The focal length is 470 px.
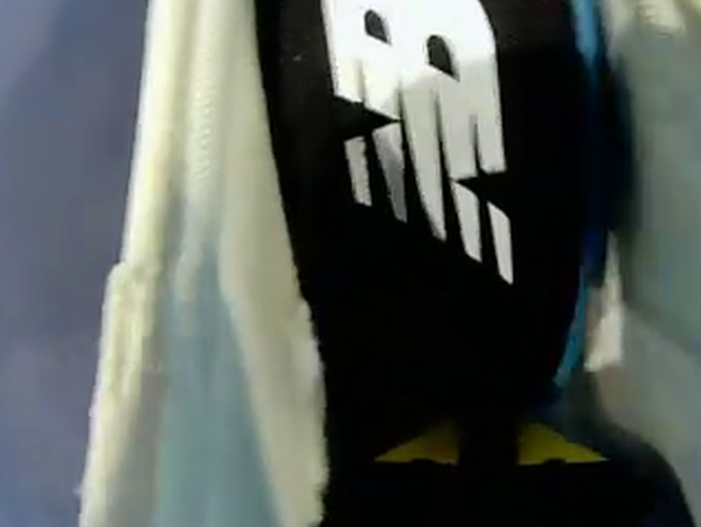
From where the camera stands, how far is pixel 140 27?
0.489ft

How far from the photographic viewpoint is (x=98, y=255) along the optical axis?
0.160 meters

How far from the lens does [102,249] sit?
0.159 m

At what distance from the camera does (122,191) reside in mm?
154

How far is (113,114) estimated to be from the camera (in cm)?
15.4

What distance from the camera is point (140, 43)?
14.9cm
